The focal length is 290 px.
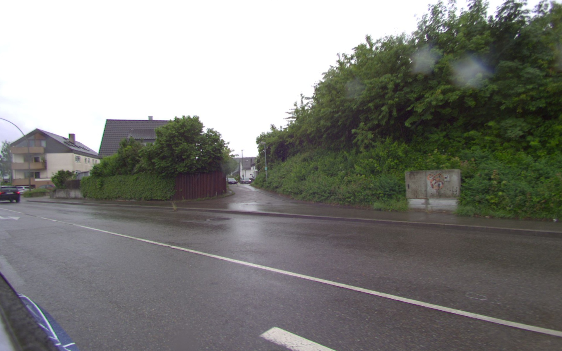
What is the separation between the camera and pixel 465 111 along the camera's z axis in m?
13.2

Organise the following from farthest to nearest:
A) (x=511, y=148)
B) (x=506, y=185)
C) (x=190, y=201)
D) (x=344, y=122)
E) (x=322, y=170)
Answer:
(x=190, y=201) > (x=322, y=170) > (x=344, y=122) > (x=511, y=148) > (x=506, y=185)

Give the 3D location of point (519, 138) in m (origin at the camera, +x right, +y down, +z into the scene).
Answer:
(9.31, -1.35, 11.18)

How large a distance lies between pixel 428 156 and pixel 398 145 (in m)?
1.49

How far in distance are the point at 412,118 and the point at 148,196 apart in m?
16.9

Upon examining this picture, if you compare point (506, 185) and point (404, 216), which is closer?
point (506, 185)

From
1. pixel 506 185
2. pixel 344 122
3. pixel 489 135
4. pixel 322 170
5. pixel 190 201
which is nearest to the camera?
pixel 506 185

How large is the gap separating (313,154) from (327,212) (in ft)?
20.6

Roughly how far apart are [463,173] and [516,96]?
11.5 ft

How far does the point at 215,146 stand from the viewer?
18.6m

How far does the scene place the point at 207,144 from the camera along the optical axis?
62.8 feet

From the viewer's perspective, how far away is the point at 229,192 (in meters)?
22.9

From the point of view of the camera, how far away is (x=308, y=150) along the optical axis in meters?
22.6

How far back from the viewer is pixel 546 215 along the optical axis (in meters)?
9.19

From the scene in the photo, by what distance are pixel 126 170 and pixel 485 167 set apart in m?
21.4

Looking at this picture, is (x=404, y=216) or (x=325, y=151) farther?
(x=325, y=151)

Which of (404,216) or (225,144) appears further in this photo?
(225,144)

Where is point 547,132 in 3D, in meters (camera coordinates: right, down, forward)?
(10.65, -1.59, 11.47)

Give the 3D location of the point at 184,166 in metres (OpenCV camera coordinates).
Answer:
(-5.70, -0.49, 18.09)

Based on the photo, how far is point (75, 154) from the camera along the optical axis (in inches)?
2144

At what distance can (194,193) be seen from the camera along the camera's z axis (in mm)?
19227

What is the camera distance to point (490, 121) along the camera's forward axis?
39.0ft

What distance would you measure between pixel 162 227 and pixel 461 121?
18506 mm
